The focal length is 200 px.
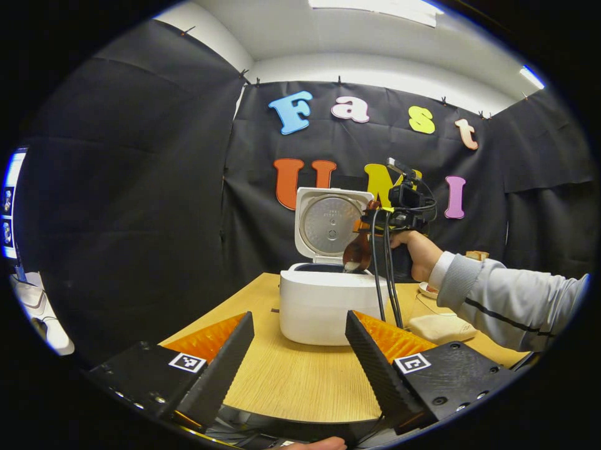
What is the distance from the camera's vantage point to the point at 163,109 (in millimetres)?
510

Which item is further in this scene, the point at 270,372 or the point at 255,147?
the point at 255,147

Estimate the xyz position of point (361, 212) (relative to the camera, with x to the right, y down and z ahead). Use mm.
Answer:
(174, -42, 552)

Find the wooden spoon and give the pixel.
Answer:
(357, 251)

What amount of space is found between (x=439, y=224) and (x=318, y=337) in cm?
91.8

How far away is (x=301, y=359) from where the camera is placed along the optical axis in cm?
29.1

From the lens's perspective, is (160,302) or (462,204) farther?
(462,204)

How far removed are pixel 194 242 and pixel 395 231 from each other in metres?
0.779

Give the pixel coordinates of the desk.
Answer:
(297, 381)

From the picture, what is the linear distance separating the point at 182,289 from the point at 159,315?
0.583 feet

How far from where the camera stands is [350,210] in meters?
0.557

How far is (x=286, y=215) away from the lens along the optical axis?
3.147 ft

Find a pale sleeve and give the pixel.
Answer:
(509, 300)

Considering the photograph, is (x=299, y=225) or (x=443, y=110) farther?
(x=443, y=110)

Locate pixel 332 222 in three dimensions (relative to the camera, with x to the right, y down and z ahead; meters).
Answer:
(0.092, -0.009, 0.574)

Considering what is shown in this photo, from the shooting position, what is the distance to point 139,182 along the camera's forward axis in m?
0.512

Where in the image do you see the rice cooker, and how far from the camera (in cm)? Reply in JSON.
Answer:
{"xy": [325, 306], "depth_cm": 31.9}

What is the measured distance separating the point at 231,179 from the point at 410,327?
1001 millimetres

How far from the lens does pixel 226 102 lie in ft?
2.707

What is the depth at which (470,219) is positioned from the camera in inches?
32.83

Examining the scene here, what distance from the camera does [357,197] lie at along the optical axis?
54.3cm
